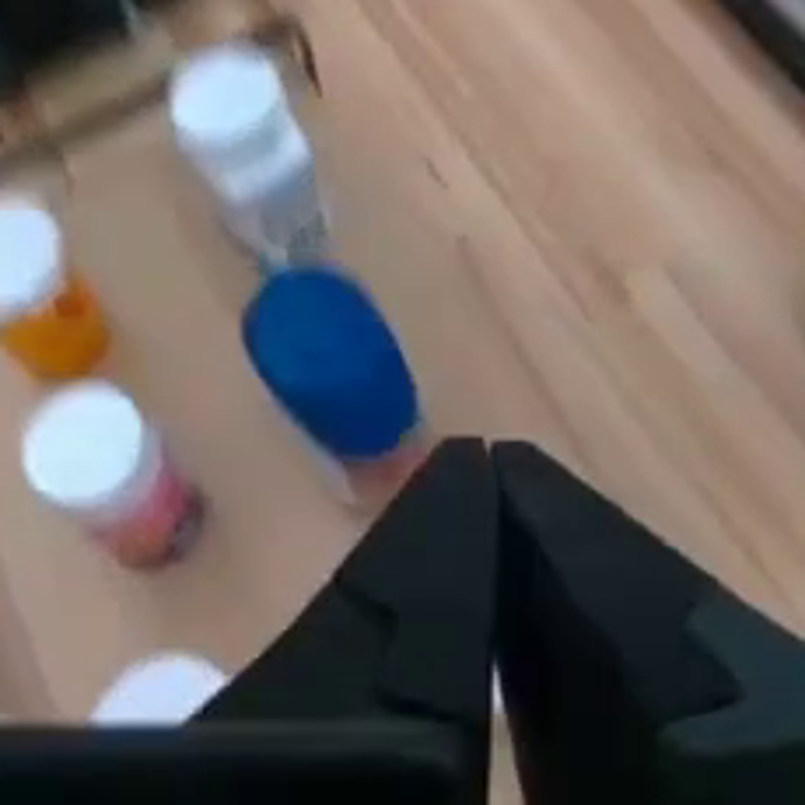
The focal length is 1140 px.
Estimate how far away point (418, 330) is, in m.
0.601
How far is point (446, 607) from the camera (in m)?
0.071
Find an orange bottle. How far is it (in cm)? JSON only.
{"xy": [5, 281], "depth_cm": 38.6}
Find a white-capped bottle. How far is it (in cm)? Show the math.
Pixel: (239, 134)
Edges: (205, 176), (303, 137)
Size in pixels = sqrt((303 - 205)^2 + (176 - 137)^2) = 105 px
Actual size: about 3.7 cm
Depth = focal length * actual size / size in pixels = 1140 * 3.7 / 105 = 40.2 cm
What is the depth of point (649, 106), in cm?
65.7
